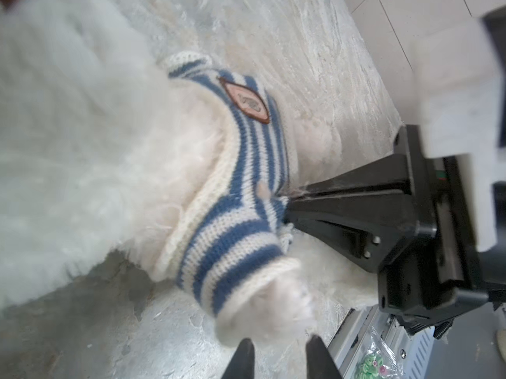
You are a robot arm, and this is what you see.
[request] How should I move — left/right, up/down — so the gripper aims at the fluffy white teddy bear, in mm? Answer in JSON. Count right and up as positive.
[reply] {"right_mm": -63, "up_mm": 65}
[request] Given the gripper's current pointing direction, how far ahead of the fingertips is the blue-and-white striped knit shirt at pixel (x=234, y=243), in mm? Answer in JSON.
[reply] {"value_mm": 31}
[request] Is the blue-and-white striped knit shirt left or right of the gripper, and by how much, in mm? Answer in JSON. Use signs: + is right.
[reply] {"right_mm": -18}
[request] how far is the brown badge away from the gripper tips
Give it in mm. Answer in JSON.
[reply] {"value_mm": 133}
[request] How far ahead of the fingertips is the fluffy white teddy bear, measured along the gripper's pointing direction, in mm? Answer in JSON.
[reply] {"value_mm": 19}
